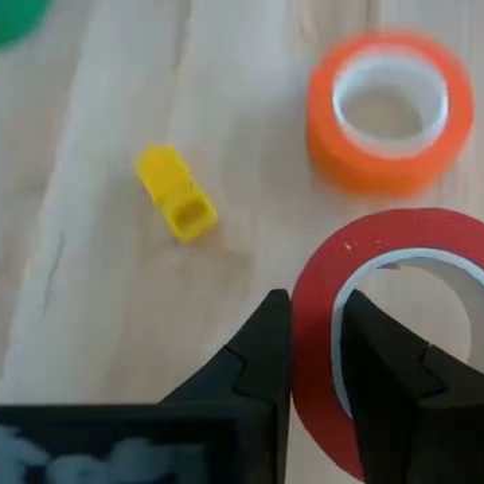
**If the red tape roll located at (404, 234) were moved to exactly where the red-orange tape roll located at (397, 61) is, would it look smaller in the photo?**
Yes

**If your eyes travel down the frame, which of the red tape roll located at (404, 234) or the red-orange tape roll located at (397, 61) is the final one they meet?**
The red tape roll

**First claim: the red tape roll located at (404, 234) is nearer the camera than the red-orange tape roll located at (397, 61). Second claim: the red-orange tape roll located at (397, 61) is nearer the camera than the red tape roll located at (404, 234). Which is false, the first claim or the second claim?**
The second claim

